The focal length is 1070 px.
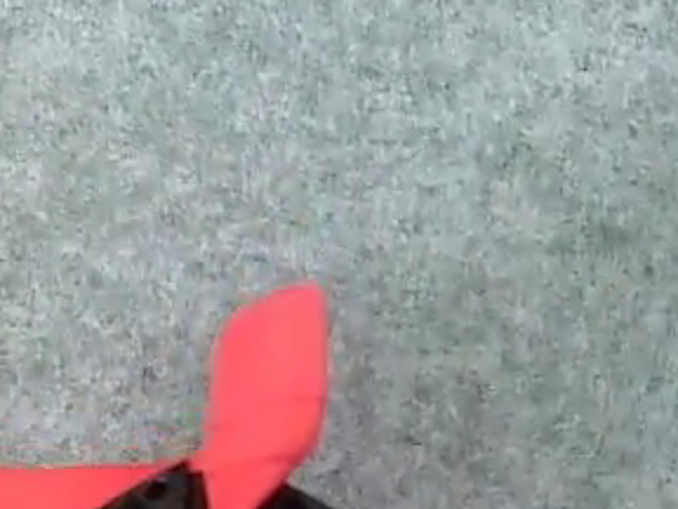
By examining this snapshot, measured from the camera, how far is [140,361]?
0.255 meters

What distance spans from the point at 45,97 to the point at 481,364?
12.5cm

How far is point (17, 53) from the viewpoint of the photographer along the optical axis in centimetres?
26.2

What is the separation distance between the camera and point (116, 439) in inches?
9.91

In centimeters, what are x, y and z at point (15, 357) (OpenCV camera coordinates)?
(-7.8, 2.5, 25.2)

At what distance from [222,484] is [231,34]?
0.155 m

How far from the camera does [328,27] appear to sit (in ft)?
0.886

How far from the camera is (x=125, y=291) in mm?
257

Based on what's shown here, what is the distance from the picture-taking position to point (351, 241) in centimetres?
26.3

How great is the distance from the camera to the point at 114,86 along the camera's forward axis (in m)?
0.263

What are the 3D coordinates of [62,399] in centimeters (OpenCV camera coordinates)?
(-6.6, 3.5, 25.2)

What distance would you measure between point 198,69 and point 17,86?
0.146 ft

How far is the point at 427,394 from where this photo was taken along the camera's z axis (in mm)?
260

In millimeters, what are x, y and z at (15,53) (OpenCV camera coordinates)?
(-79, -49, 262)

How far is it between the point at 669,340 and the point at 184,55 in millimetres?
138

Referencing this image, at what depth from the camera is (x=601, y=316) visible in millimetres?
266

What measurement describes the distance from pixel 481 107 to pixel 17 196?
11.6 centimetres

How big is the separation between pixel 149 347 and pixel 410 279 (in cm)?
6.6
